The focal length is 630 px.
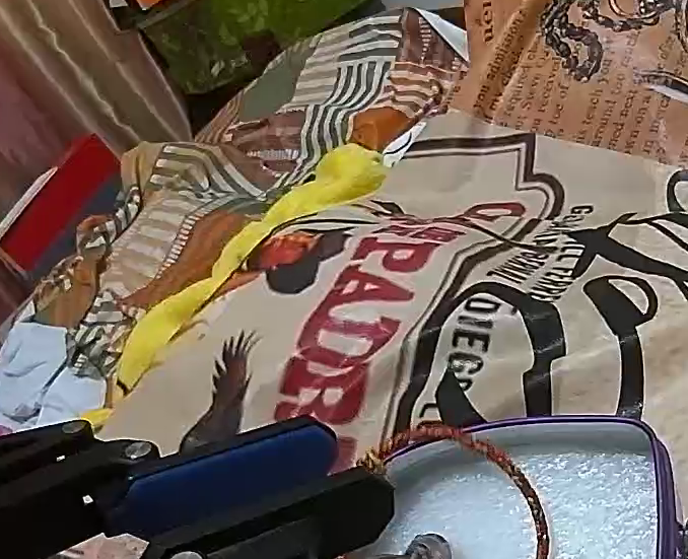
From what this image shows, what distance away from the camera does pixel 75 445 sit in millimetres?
148

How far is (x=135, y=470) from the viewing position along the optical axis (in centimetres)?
13.3

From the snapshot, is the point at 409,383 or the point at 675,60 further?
the point at 675,60

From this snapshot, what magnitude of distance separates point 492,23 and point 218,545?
439 millimetres

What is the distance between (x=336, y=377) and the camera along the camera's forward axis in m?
0.23

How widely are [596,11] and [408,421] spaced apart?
1.022ft

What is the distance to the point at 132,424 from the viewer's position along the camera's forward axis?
0.964 feet

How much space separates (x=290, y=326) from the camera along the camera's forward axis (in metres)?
0.26

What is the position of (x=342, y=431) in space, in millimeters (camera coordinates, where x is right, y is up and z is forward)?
(-1, -55, 223)

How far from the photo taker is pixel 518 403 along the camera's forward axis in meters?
0.19

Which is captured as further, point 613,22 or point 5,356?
point 5,356

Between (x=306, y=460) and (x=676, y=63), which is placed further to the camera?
(x=676, y=63)

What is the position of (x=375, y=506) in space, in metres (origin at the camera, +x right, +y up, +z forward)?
(0.006, -0.047, 0.125)

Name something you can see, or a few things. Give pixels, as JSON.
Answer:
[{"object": "orange braided bracelet", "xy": [533, 496]}]

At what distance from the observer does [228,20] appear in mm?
1378

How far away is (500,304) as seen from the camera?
8.57 inches

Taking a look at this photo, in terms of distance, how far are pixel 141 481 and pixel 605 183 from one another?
30.5cm

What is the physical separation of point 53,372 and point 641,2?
2.271ft
